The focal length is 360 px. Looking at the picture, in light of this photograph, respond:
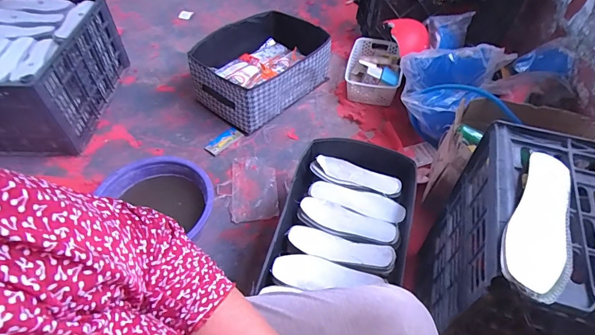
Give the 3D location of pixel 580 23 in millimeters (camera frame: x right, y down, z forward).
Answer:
(873, -444, 1073)

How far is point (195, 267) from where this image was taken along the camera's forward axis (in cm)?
35.8

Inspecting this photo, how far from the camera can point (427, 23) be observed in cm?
129.7

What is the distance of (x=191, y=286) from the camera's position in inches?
13.63

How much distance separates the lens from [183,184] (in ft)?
3.35

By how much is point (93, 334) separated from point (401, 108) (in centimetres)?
116.3

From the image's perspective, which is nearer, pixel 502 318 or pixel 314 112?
pixel 502 318

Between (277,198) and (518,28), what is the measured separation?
4.098 feet

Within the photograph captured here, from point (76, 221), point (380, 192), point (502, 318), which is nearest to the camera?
point (76, 221)

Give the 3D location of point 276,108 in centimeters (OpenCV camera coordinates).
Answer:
(-6.9, -19.9, 120.1)

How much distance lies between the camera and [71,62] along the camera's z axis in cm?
114.9

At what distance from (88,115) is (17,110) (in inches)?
8.23

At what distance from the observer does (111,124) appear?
125.7 centimetres

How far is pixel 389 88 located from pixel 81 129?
3.414ft

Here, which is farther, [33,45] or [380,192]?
[33,45]

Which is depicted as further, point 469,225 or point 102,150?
point 102,150

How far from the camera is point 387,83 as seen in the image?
125.2 cm

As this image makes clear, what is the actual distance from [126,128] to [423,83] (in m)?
0.99

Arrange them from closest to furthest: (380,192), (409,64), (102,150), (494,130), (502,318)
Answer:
(502,318) → (494,130) → (380,192) → (409,64) → (102,150)

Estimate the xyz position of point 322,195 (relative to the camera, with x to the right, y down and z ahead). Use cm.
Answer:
(6.1, 6.9, 87.4)

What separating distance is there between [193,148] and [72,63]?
0.46m

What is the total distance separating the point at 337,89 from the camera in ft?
4.28

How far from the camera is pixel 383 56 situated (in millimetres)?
1396
